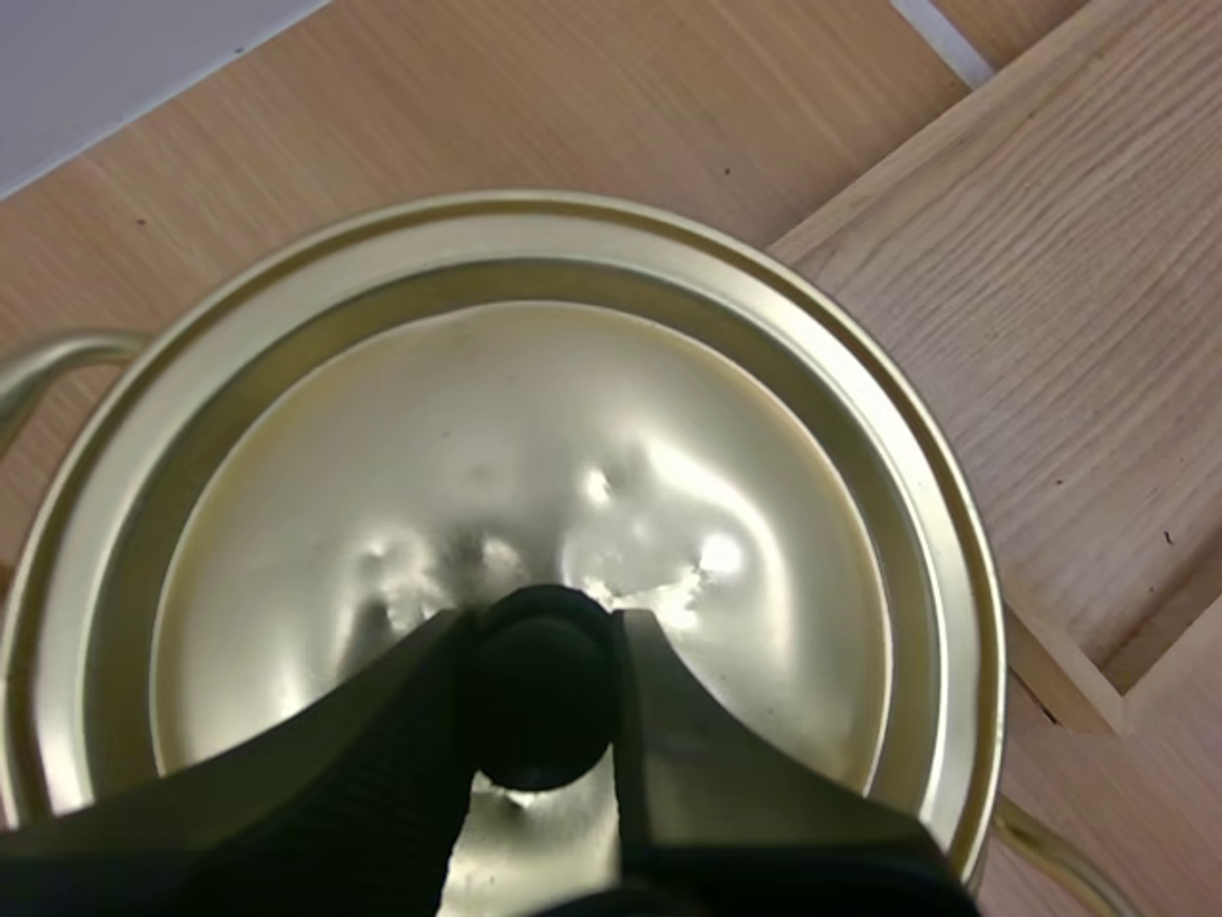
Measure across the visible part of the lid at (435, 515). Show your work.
True size ≈ 16.0 cm
Opposite edges: (51, 493), (985, 547)
Size in the image = √((985 - 51)² + (547 - 493)²) = 936 px
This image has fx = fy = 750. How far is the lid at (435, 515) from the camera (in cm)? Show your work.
Depth = focal length × true size / size in the image = 750 × 16.0 / 936 = 12.8 cm
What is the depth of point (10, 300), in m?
0.199
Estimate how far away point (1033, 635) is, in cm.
19.3
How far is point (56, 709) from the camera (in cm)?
11.5
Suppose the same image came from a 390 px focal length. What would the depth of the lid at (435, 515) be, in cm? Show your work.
Depth = focal length × true size / size in the image = 390 × 16.0 / 936 = 6.7 cm
